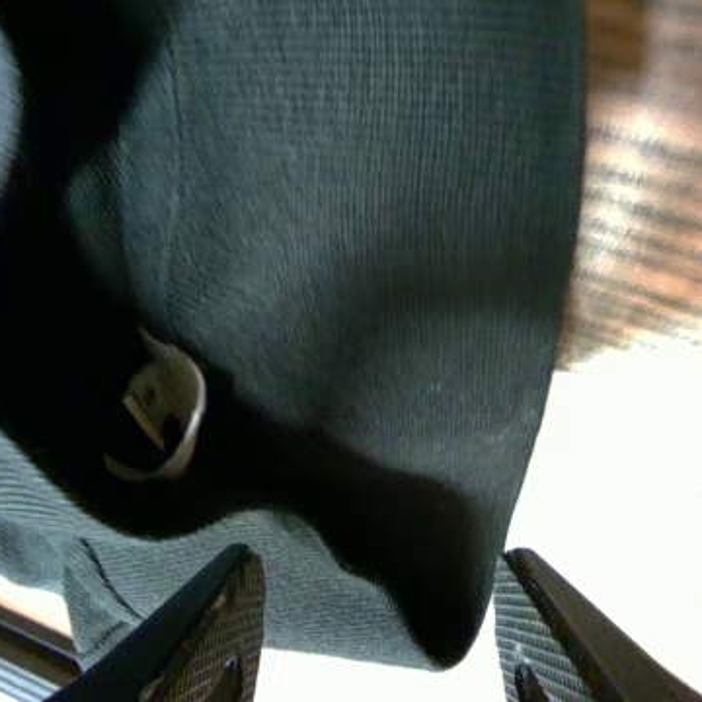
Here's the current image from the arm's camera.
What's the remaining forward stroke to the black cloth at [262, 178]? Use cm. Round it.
Approx. 3 cm.

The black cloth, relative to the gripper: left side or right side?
The black cloth? left.

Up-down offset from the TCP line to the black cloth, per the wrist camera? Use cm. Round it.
Looks like 5 cm up.

